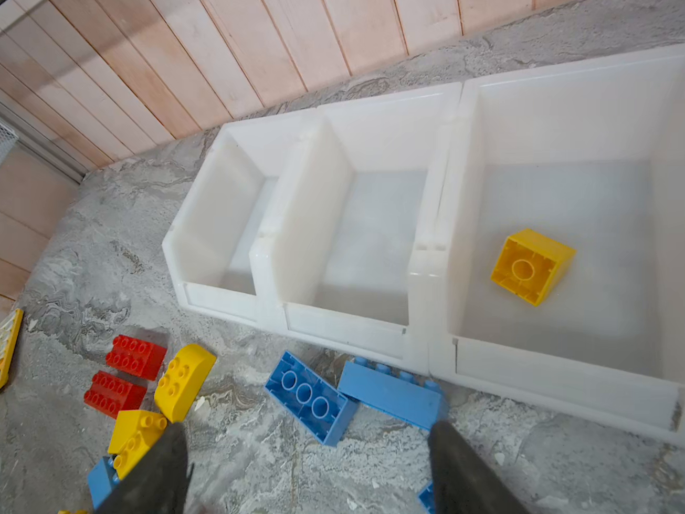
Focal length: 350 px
If the robot was trying to centre the blue brick @ (102,479), did its aim overshoot to the right?
[A] no [B] yes
[B]
In the camera view, does sliding the blue brick @ (102,479) away from the yellow lego @ (532,264) mean moving it left or right?
[A] right [B] left
[B]
Turning the picture a quarter turn clockwise, is the yellow lego @ (532,264) then above or below the blue lego @ (322,409)?
[A] below [B] above
[A]
